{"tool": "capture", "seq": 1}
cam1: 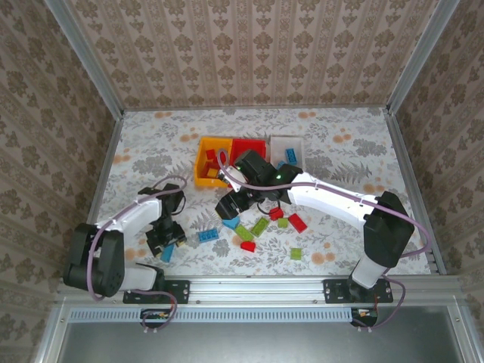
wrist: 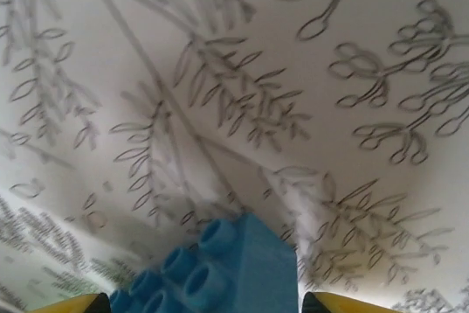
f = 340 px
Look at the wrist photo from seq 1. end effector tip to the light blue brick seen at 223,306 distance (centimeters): 2.5
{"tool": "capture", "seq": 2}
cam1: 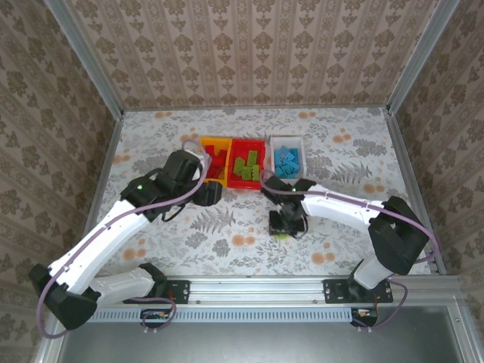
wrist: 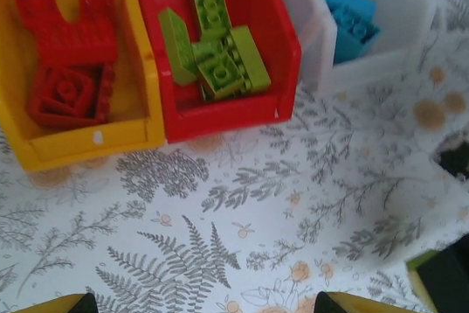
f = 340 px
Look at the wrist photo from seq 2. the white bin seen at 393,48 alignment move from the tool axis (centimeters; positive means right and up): 20.4, 4.5
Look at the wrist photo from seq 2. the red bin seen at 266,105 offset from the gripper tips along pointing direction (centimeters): 23.9
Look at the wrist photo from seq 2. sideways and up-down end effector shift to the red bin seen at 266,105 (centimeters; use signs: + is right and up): 5.8, 0.2
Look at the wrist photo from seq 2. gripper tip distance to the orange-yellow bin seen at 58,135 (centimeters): 22.2
